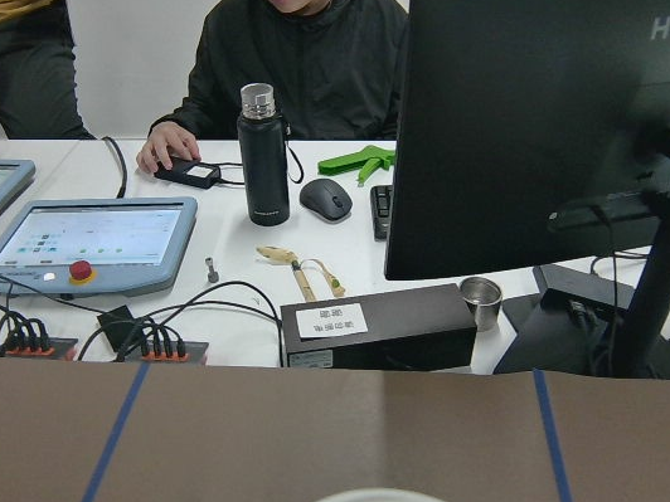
Point (51,49) and point (467,496): which one is nearer to the camera?
point (467,496)

Distance, point (374,121) to point (418,435) (millimetres)? Roughly is fine.
934

depth check: point (374,121) beyond point (443,479)? True or false?
True

What's the z-distance of point (369,150) from the camera (millimetres)? Roughly is fine.
1127

What's the distance to point (423,117) from the camera position (millimetres)? Roughly is fine.
516

Distance of point (418,435) from the lens (millimetres)? Roughly is fine.
529

Please compute the straight-line distance between point (467,496) and point (443,479). (Unit: millimetres) Roughly is fine.
23

